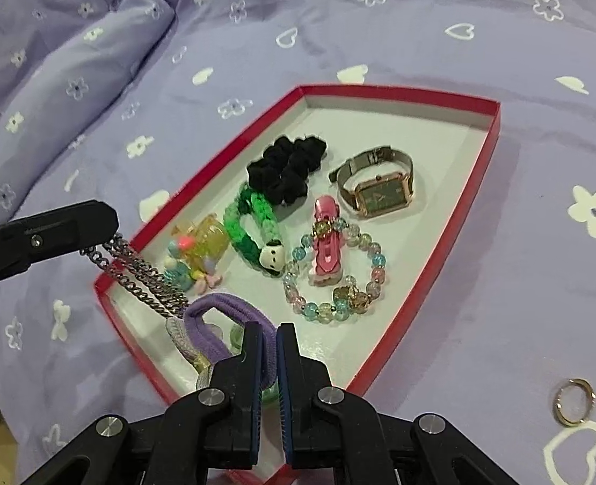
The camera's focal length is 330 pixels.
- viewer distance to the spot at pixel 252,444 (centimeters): 7
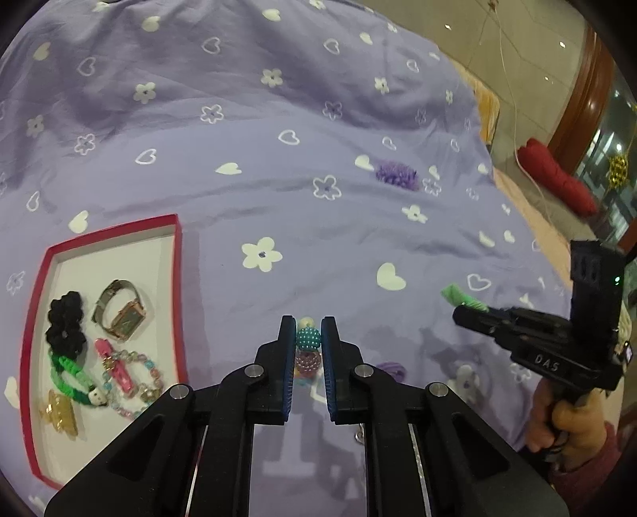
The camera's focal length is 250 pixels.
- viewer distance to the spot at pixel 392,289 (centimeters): 26
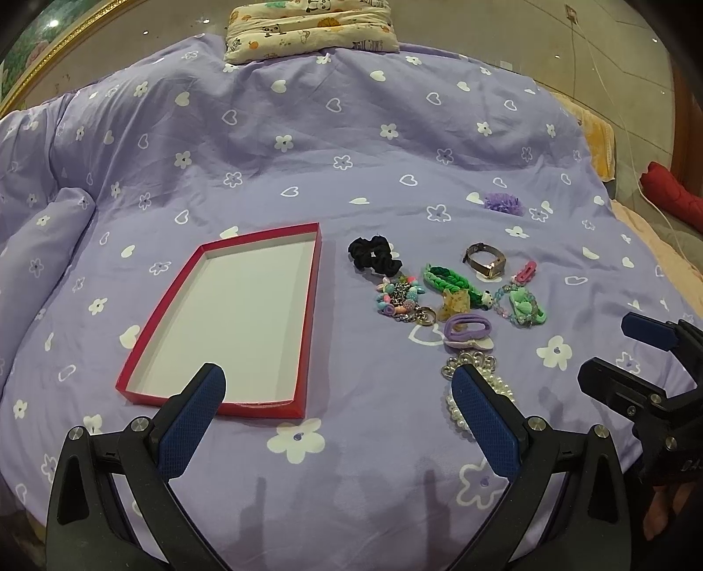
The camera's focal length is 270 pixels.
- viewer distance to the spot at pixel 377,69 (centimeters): 49
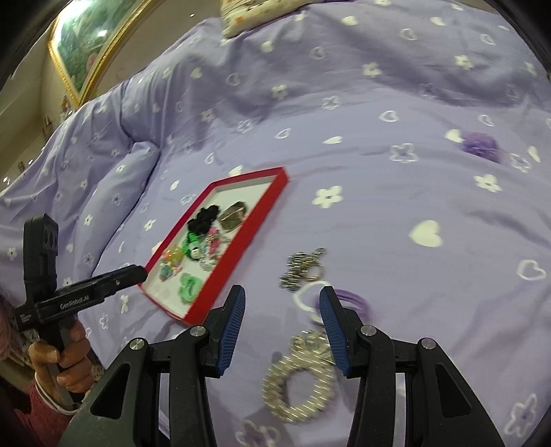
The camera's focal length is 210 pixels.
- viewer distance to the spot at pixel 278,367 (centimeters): 15
